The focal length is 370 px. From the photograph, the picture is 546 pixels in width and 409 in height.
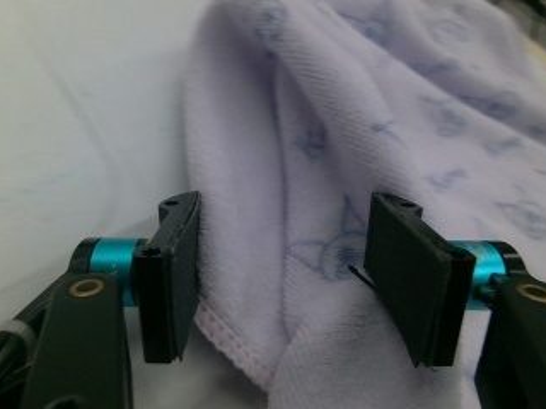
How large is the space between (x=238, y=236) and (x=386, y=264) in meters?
0.037

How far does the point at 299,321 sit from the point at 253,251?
0.021 meters

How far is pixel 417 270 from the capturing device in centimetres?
7.9

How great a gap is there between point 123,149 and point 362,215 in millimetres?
79

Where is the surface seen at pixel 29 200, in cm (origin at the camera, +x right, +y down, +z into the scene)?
(-6.8, -0.1, 9.9)

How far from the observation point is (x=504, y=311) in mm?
67

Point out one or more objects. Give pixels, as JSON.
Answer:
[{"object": "towel", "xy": [331, 128]}]

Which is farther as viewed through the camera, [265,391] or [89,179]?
[89,179]

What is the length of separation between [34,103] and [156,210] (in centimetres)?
5.5

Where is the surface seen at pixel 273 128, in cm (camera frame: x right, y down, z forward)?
(0.0, -2.6, 12.9)

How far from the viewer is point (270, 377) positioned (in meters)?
0.082

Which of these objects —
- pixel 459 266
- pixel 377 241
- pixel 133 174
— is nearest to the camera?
pixel 459 266

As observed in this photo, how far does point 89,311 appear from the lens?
5.9cm

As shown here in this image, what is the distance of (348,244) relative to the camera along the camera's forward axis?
104 mm

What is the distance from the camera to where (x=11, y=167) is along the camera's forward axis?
10.2 centimetres

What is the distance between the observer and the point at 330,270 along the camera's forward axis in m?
0.099

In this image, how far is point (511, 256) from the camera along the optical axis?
80 mm

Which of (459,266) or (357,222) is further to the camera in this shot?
(357,222)
